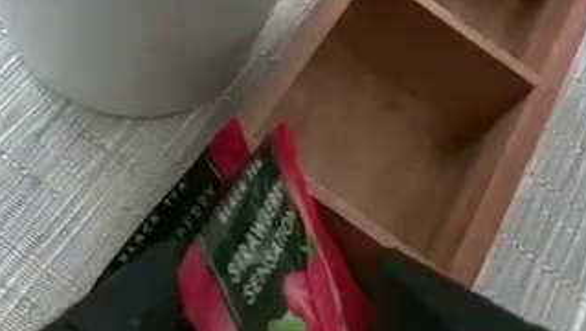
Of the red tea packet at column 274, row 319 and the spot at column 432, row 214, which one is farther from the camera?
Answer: I'd go with the spot at column 432, row 214.
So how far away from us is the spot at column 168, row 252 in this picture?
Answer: Looks like 3.9 inches.
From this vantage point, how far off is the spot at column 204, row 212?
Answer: 5.1 inches, roughly.
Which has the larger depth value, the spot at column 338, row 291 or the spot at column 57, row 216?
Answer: My answer is the spot at column 57, row 216.
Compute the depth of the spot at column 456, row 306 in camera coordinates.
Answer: Roughly 3.2 inches from the viewpoint.
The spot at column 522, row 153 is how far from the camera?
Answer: Looks like 7.3 inches.
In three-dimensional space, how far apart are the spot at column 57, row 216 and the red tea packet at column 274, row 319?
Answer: Around 3.6 inches, point to point.
